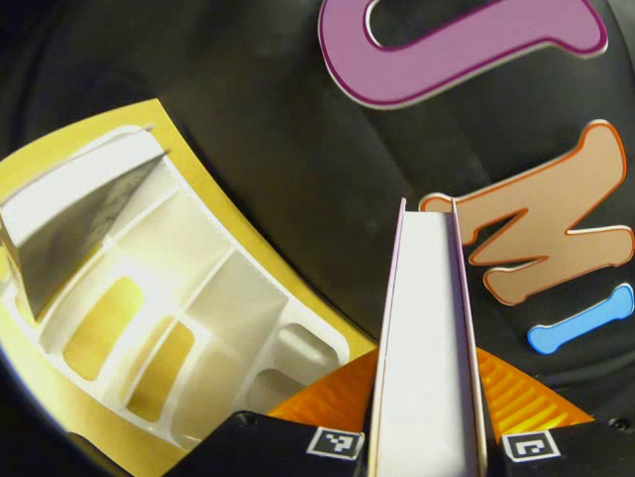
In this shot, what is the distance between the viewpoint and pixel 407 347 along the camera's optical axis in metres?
0.108

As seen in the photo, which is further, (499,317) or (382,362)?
(499,317)

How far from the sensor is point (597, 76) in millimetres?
215

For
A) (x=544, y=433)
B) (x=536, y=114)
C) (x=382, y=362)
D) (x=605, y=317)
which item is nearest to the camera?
(x=544, y=433)

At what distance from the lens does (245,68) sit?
342mm

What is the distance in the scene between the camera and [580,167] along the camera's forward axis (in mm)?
291

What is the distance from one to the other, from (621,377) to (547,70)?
101.7 cm

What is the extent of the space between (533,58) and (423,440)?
39.3cm

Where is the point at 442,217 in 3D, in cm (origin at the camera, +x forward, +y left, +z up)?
(16.5, -6.9, 1.3)

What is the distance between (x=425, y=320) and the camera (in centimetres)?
11.6

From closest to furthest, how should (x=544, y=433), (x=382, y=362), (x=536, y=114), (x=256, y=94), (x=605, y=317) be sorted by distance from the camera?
(x=544, y=433) → (x=382, y=362) → (x=536, y=114) → (x=256, y=94) → (x=605, y=317)

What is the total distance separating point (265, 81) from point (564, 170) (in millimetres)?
402

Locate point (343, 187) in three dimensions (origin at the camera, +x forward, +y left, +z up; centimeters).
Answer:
(41.3, -3.3, 7.5)

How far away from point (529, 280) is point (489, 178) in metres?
0.237

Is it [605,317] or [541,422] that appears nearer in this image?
[541,422]

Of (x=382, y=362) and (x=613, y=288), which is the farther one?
(x=613, y=288)

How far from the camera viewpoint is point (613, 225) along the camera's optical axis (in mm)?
330

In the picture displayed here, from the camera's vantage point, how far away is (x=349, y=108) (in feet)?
1.116

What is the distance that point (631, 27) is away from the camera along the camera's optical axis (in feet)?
0.490

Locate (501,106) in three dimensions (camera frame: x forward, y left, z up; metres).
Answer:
(0.284, -0.198, 0.172)

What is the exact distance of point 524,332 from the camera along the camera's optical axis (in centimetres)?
54.5

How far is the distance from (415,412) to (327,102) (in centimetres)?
35.3

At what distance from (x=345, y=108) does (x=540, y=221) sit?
31.8 centimetres
